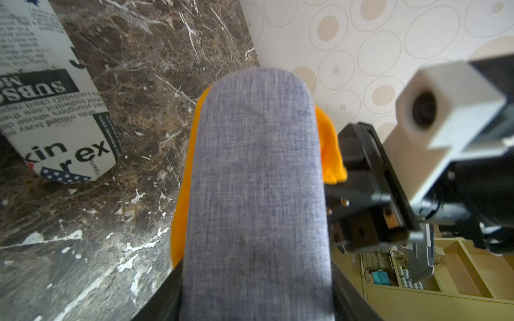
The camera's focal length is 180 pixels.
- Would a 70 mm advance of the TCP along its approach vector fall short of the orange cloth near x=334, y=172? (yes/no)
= no
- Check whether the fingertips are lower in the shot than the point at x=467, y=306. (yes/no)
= no
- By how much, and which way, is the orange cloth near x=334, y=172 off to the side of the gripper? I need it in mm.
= 56 to the right
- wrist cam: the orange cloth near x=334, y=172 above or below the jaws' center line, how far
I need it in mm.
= 23 up
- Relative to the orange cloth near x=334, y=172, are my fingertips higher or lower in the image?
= lower
